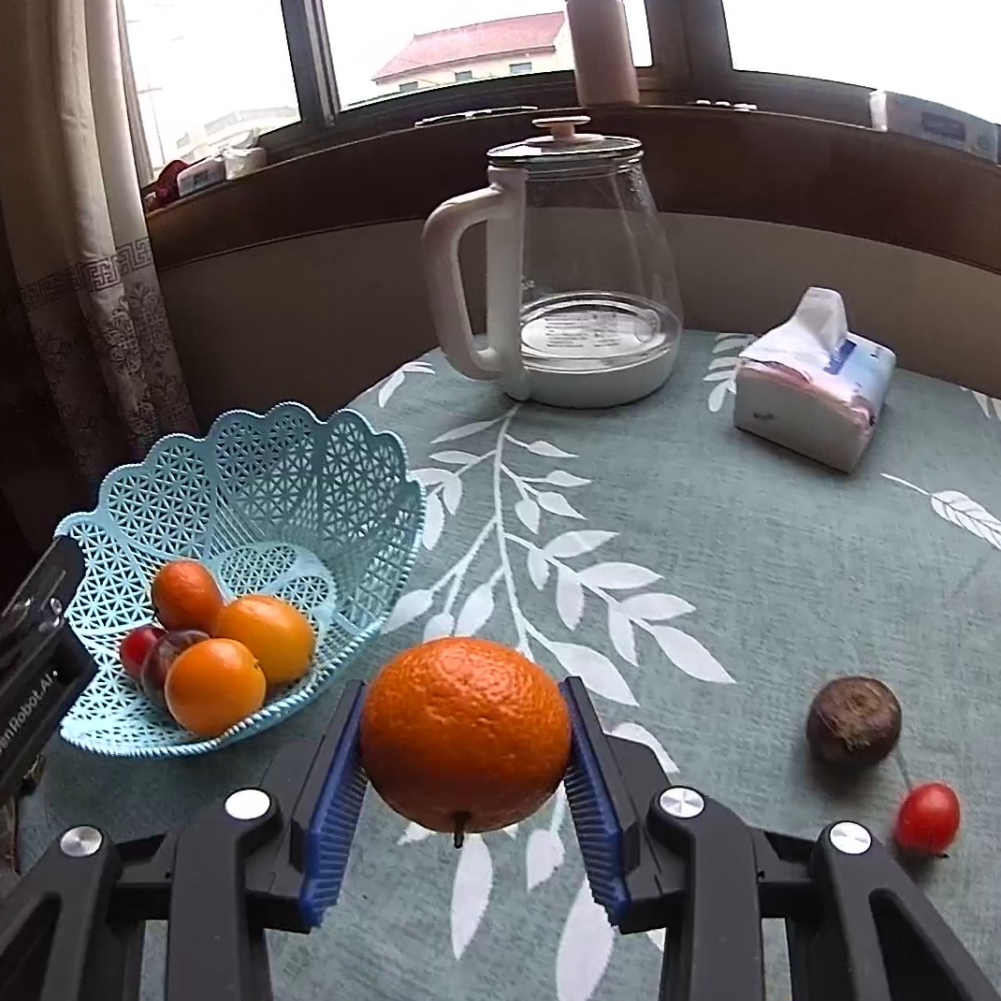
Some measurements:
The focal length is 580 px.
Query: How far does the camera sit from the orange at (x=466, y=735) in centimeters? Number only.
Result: 9.1
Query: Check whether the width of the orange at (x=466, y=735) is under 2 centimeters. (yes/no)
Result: no
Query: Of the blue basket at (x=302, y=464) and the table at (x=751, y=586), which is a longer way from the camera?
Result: blue basket
